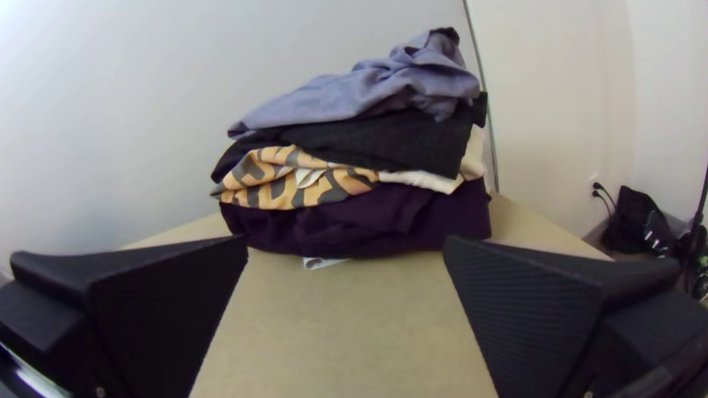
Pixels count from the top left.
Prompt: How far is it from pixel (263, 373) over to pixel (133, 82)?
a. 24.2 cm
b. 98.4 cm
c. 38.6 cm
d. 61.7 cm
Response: d.

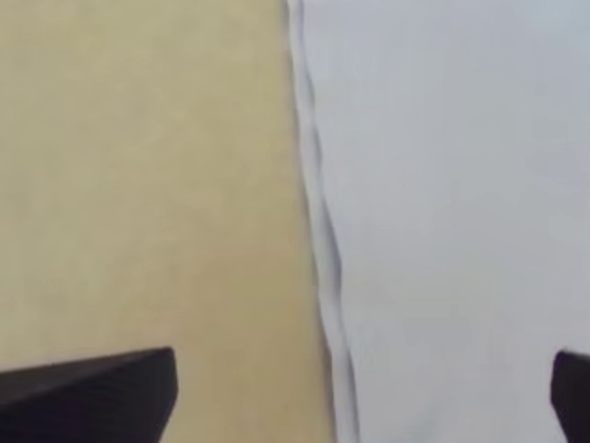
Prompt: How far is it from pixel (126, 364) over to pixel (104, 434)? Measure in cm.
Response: 1.2 cm

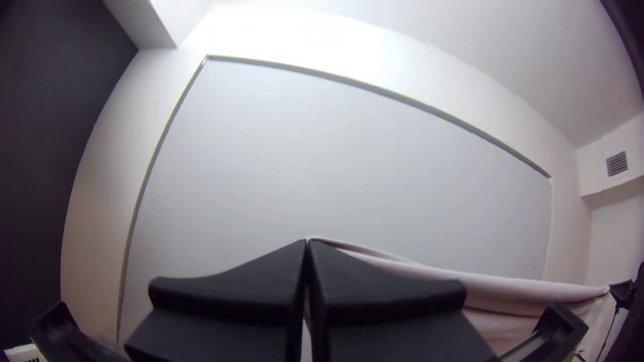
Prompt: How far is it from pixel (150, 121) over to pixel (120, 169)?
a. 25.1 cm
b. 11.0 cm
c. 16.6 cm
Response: a.

